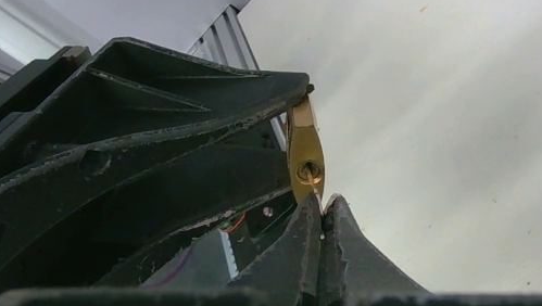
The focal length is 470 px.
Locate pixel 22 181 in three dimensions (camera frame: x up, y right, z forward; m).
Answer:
(-0.008, -0.067, 0.137)

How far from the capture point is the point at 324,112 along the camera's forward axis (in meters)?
0.517

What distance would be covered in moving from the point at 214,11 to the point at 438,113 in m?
0.476

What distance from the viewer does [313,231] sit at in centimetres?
10.9

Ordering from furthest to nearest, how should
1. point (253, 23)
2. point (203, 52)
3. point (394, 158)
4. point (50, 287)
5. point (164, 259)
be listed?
1. point (203, 52)
2. point (253, 23)
3. point (394, 158)
4. point (164, 259)
5. point (50, 287)

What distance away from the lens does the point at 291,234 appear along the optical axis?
10.8cm

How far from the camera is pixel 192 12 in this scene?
766 millimetres

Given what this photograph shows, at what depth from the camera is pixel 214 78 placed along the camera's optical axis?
0.611 feet

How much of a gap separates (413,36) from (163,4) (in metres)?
0.432

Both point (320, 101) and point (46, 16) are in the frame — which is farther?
point (320, 101)

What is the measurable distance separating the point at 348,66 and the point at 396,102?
9.0 centimetres

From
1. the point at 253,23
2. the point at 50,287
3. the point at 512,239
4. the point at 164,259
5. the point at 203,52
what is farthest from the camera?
the point at 203,52

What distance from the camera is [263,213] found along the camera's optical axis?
1.676 ft

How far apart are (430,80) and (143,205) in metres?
0.327

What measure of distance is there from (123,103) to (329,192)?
1.039 ft

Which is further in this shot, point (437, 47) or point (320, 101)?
point (320, 101)

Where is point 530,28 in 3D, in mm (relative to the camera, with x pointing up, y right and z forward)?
(105, 219, 371)

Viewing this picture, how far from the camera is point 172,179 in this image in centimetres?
18.5

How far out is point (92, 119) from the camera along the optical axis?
176mm

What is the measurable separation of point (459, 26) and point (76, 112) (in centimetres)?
36.9

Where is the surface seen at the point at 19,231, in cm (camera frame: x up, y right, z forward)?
(-2.2, -6.9, 14.0)

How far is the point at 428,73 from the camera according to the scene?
433mm

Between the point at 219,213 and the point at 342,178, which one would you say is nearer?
the point at 219,213
